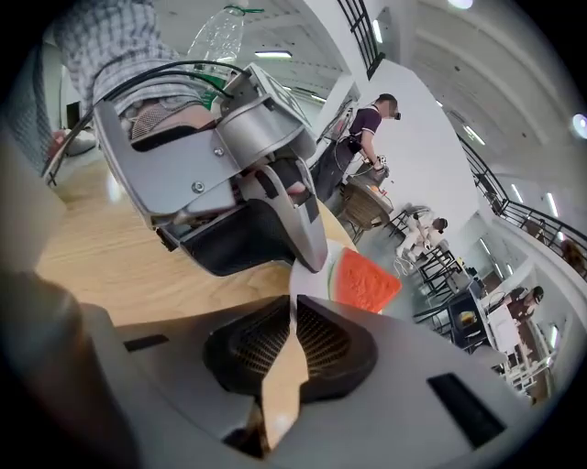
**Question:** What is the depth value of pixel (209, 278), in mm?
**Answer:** 110 millimetres

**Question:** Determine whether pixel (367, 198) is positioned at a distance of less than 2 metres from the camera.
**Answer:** Yes

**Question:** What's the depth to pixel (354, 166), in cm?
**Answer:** 264.5 centimetres

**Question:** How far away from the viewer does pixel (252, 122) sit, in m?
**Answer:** 0.083 metres

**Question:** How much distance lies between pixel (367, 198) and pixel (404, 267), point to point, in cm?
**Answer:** 171.7 centimetres

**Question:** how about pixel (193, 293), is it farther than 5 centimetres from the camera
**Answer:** Yes

